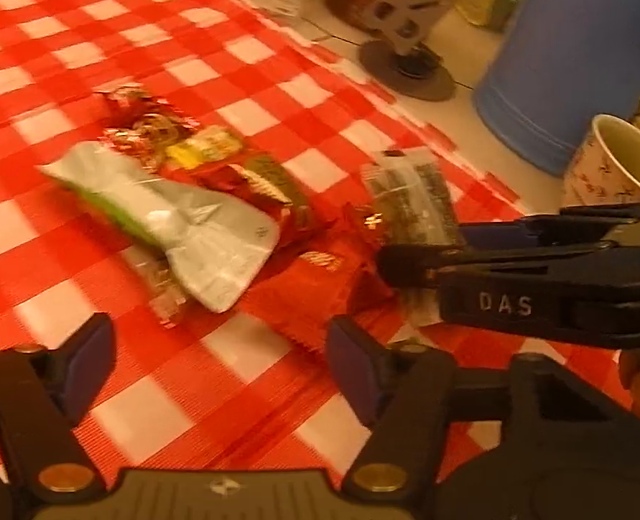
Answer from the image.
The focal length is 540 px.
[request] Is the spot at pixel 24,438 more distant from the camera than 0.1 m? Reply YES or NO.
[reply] NO.
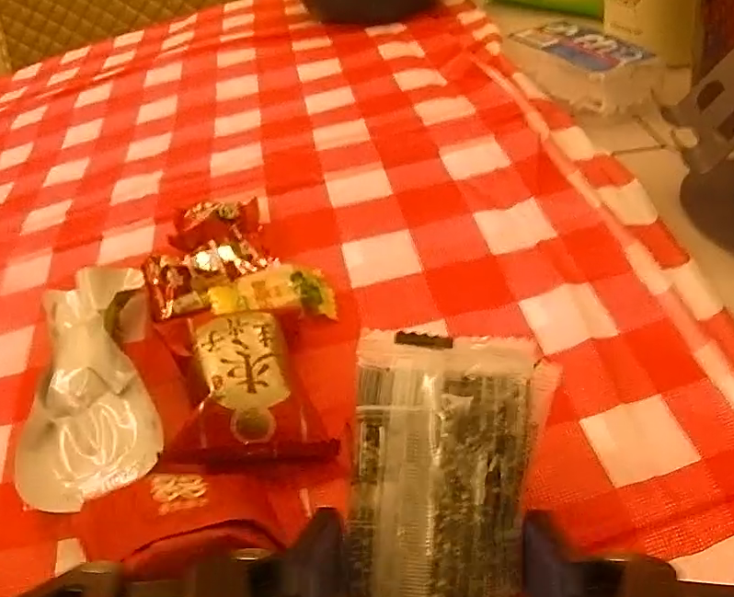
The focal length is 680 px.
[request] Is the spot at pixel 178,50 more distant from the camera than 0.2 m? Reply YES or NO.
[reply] YES.
